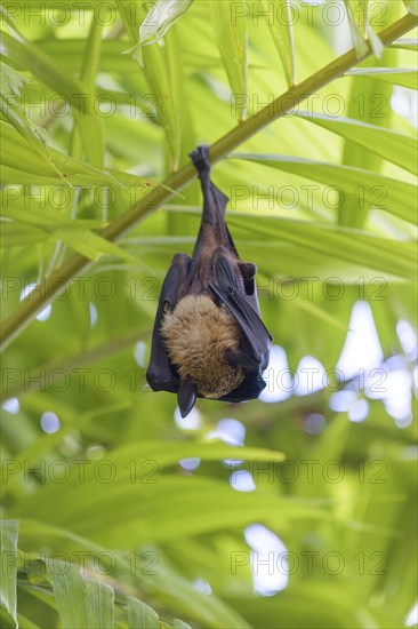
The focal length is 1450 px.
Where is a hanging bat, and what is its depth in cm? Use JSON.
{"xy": [208, 313], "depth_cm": 141.3}
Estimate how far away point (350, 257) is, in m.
1.399
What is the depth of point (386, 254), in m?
1.377
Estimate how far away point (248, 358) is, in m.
1.381
